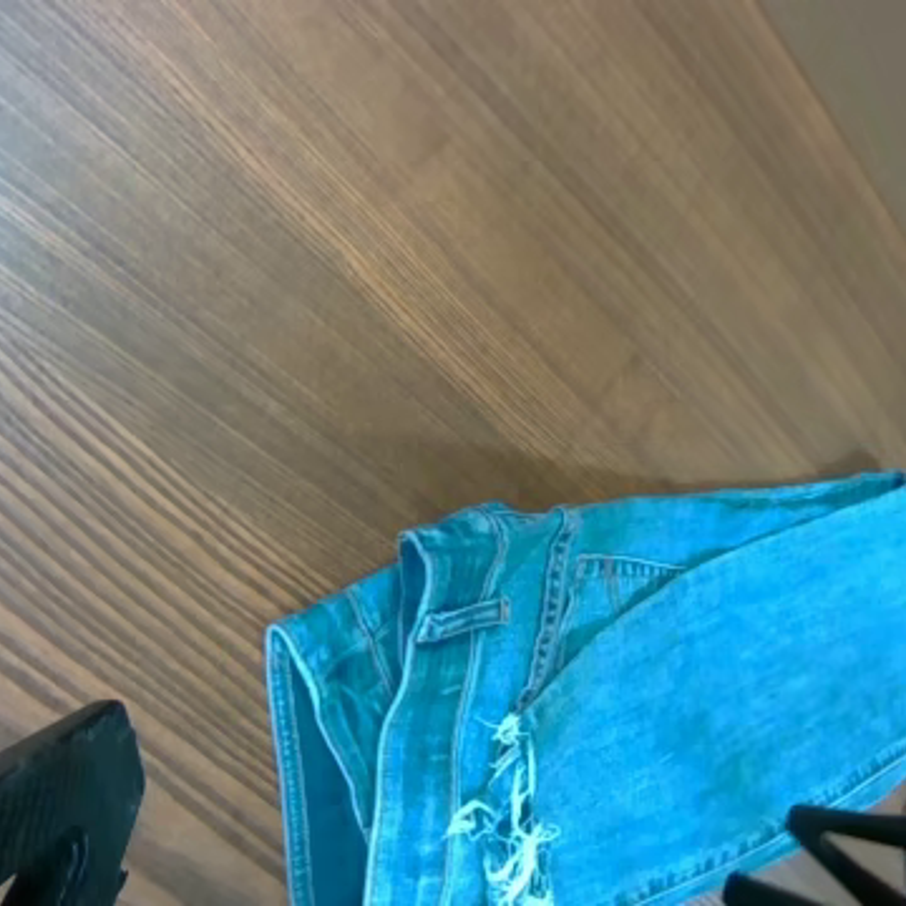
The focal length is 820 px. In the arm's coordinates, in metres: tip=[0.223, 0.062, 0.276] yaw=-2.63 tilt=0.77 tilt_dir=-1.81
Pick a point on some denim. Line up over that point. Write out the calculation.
Denim: at (630, 670)
Going straight down, the gripper lands at: (151, 576)
Offset right in the image ≈ 0.254 m
Offset up in the image ≈ -0.062 m
Image right, in the arm's axes = (cos(yaw), sin(yaw)) = (cos(-2.63), sin(-2.63)) = (-0.872, -0.490)
Image up, in the arm's axes = (-sin(yaw), cos(yaw)) = (0.490, -0.872)
Move = offset right × image right + offset up × image up = 0.254 × (-0.872, -0.490) + (-0.062) × (0.490, -0.872) = (-0.252, -0.070) m
Target = tip + move = (0.223, 0.062) + (-0.252, -0.070) = (-0.029, -0.008) m
Length of the move = √((-0.252)² + (-0.070)²) = 0.262 m
Lined up to begin with (within 0.02 m)? 0.262 ≥ 0.02, so no
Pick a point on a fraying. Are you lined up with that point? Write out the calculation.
Fraying: at (514, 859)
Going straight down, the gripper lands at: (151, 576)
Offset right in the image ≈ 0.173 m
Offset up in the image ≈ -0.149 m
Image right, in the arm's axes = (cos(yaw), sin(yaw)) = (cos(-2.63), sin(-2.63)) = (-0.872, -0.490)
Image up, in the arm's axes = (-sin(yaw), cos(yaw)) = (0.490, -0.872)
Move = offset right × image right + offset up × image up = 0.173 × (-0.872, -0.490) + (-0.149) × (0.490, -0.872) = (-0.224, 0.045) m
Target = tip + move = (0.223, 0.062) + (-0.224, 0.045) = (-0.001, 0.107) m
Length of the move = √((-0.224)² + 0.045²) = 0.228 m
Lined up (within 0.02 m)? 0.228 ≥ 0.02, so no
